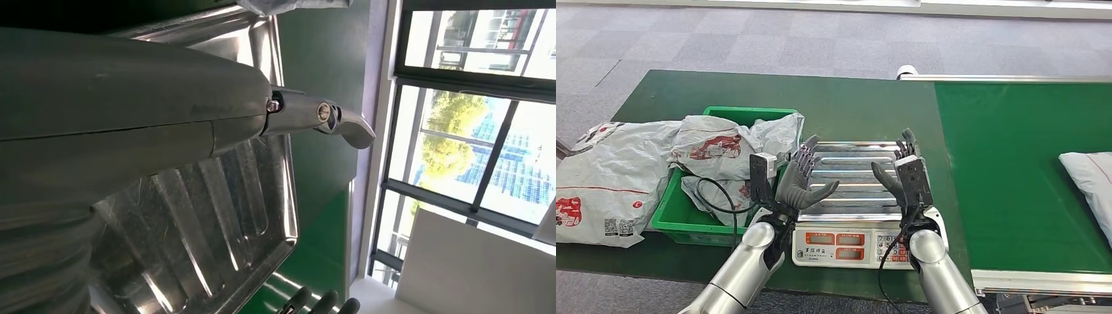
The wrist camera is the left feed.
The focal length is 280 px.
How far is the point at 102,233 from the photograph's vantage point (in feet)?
0.692
